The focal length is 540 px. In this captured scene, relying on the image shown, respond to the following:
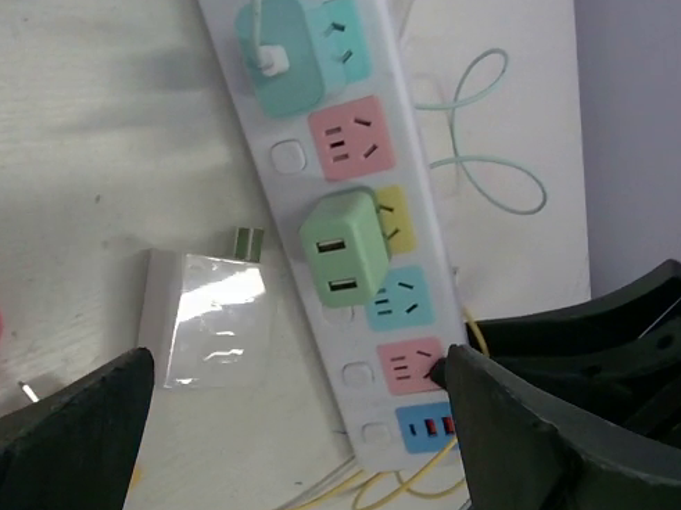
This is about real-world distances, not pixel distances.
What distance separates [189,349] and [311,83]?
0.118m

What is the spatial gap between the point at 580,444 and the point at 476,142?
389 mm

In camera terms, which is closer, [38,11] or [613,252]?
[38,11]

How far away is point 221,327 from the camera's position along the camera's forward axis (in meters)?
0.234

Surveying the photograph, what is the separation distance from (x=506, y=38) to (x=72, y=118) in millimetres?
388

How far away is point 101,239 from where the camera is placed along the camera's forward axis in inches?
8.66

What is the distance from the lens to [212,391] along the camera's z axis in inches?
10.33

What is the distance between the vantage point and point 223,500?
270 mm

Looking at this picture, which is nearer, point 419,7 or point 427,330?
point 427,330

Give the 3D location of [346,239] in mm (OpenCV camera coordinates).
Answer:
(2, -6, 220)

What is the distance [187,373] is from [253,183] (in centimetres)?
10.3

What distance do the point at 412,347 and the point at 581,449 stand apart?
208mm

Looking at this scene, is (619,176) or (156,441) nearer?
(156,441)

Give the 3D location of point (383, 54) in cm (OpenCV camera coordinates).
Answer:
(1.8, -8.4, 22.7)

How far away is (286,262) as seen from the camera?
0.294 meters

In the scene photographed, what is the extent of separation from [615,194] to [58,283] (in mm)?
644

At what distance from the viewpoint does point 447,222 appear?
0.414 meters

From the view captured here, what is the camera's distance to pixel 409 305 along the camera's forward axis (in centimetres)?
27.4

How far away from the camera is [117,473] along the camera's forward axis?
11.7 cm

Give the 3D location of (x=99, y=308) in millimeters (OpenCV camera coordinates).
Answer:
(-100, 22, 220)

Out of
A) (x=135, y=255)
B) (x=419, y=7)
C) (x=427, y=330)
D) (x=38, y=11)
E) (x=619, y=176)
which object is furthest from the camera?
(x=619, y=176)

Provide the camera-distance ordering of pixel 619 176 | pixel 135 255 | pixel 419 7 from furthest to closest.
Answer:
pixel 619 176
pixel 419 7
pixel 135 255

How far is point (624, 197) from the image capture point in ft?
2.162
